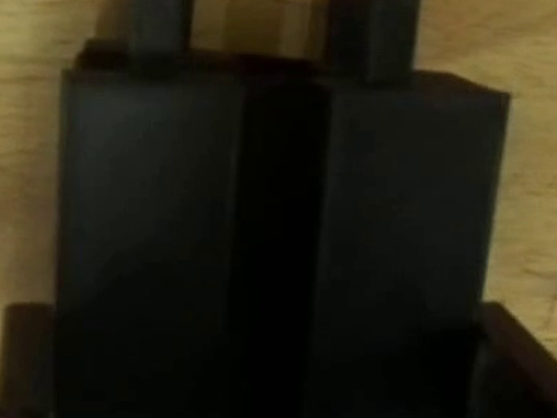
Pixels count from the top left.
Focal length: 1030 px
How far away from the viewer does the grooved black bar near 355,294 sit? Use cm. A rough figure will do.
around 16 centimetres

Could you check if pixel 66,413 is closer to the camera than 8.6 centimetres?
no

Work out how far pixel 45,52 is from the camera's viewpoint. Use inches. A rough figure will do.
around 7 inches

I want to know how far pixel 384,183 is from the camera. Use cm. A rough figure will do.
around 16 centimetres

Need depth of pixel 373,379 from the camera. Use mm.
around 163 millimetres

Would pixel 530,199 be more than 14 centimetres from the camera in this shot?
yes

